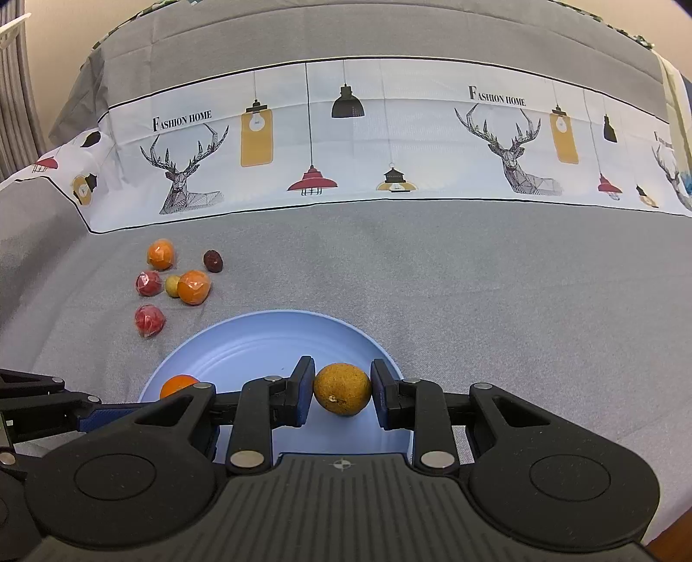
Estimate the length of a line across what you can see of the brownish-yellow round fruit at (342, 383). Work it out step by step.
True span ≈ 2.3 cm
Endpoints: (342, 363), (342, 416)
Span in the image = 416 - 363 = 53 px
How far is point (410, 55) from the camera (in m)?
0.480
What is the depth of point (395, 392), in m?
0.103
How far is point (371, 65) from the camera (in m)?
0.489
